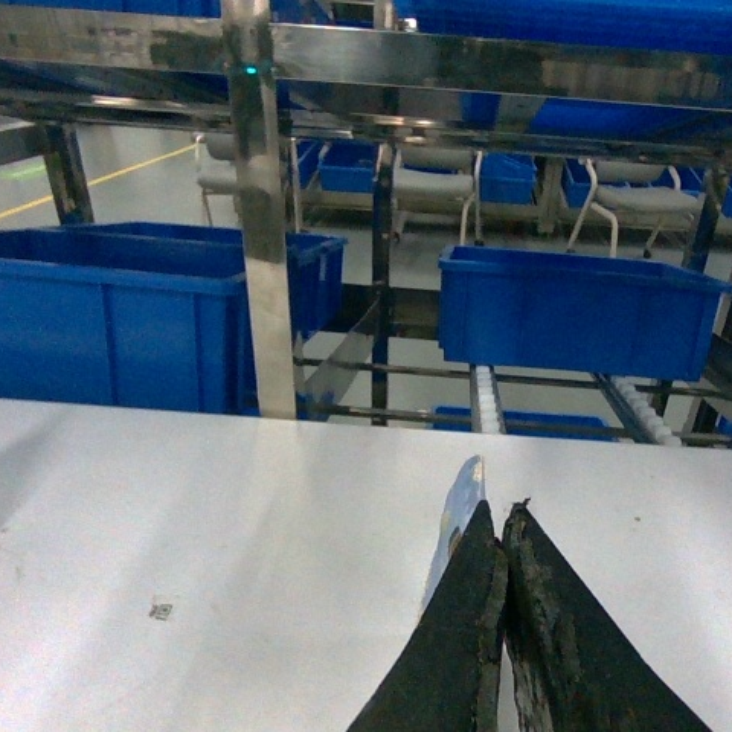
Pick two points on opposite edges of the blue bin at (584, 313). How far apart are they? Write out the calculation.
Physical size ≈ 44.9 cm
Edges: (440, 301), (711, 325)
Size in pixels = √((711 - 440)² + (325 - 301)²) = 272 px
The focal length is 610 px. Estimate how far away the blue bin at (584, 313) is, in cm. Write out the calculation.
Depth = focal length · physical size / size in pixels = 610 · 44.9 / 272 = 100.7 cm
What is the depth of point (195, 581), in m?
0.43
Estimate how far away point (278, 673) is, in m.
0.37
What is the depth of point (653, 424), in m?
0.83
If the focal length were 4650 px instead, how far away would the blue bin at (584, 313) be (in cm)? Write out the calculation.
Depth = focal length · physical size / size in pixels = 4650 · 44.9 / 272 = 767.6 cm
